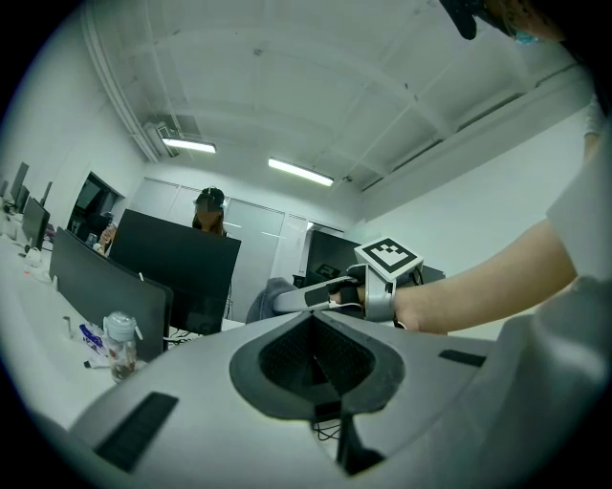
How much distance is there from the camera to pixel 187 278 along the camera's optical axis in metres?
0.418

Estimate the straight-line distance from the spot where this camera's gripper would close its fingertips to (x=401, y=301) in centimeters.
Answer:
10.4

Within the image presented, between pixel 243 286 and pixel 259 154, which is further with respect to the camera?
pixel 259 154

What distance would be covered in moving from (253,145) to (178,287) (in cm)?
344.9

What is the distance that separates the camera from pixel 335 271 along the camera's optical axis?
10.09 inches

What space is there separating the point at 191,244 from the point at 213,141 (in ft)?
12.584

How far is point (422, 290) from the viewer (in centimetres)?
13.6

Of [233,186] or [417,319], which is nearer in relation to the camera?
[417,319]

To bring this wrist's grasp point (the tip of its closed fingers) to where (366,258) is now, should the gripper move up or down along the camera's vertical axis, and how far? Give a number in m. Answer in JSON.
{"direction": "up", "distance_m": 0.030}

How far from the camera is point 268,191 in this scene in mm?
2946

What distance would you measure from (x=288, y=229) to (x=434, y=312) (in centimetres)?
285.2

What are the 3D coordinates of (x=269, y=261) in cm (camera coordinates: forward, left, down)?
(265.3, 74.2, 40.1)

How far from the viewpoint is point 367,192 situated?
3.575 meters

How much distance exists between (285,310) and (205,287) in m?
0.435

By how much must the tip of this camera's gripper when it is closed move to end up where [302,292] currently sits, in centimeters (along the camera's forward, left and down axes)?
(6.4, 1.5, 1.3)

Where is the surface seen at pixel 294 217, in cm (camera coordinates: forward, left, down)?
(299.6, 30.4, -48.0)

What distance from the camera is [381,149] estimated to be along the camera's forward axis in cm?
241.1

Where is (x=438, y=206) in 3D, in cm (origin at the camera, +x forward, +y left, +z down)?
(151.4, -172.6, -44.3)

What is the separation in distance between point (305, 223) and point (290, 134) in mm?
1857

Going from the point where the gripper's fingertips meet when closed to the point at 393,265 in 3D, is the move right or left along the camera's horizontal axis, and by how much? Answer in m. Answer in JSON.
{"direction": "right", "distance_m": 0.093}

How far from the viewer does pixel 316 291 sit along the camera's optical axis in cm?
17.0

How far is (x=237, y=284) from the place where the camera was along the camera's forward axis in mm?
2399

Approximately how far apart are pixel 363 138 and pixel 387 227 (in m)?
1.722

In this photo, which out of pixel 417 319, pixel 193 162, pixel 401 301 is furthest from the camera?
pixel 193 162

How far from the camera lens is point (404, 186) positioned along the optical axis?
241.2 cm

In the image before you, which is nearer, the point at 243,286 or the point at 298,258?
the point at 243,286

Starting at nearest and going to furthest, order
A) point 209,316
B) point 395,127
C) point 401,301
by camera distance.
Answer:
point 401,301 < point 209,316 < point 395,127
